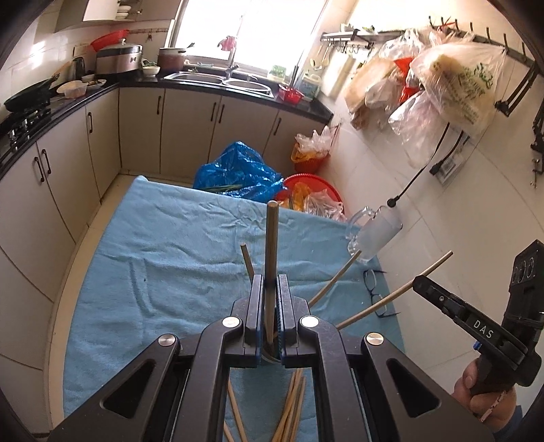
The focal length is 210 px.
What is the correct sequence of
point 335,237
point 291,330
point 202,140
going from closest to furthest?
point 291,330 → point 335,237 → point 202,140

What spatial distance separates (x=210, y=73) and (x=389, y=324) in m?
1.89

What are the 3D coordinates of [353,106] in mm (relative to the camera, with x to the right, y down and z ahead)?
(384, -558, 803)

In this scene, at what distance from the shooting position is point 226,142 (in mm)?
1301

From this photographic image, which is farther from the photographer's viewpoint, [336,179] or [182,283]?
[336,179]

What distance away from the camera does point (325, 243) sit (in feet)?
1.74

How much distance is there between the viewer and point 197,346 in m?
0.06

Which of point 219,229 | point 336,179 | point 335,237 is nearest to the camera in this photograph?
point 219,229

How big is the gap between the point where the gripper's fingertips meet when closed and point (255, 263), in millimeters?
293

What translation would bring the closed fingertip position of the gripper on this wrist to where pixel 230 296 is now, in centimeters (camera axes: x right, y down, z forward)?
(-7.2, 9.0, 22.5)

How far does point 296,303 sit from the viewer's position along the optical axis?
94mm

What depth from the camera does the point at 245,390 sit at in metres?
0.25

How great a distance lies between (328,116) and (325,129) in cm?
26.2

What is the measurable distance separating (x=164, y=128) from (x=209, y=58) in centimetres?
80.2

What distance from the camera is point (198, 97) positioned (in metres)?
1.04

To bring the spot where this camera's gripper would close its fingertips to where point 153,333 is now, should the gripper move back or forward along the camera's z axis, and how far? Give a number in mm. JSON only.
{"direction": "forward", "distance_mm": 130}

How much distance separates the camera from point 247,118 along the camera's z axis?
1184 mm

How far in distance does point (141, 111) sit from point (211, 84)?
498 millimetres

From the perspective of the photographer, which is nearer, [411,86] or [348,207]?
[411,86]

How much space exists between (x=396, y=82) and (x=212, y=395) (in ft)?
3.09

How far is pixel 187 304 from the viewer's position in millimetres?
316

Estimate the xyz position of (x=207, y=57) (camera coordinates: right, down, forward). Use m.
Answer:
(-0.531, -1.427, 1.274)

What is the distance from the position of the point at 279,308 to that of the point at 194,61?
1.97 m

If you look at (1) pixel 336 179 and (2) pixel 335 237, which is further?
(1) pixel 336 179

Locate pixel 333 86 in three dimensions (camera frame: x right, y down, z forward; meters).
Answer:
(0.423, -0.937, 1.126)

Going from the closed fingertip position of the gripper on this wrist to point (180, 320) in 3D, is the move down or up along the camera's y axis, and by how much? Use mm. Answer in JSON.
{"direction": "down", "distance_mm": 118}

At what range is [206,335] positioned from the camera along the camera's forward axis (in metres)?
0.07
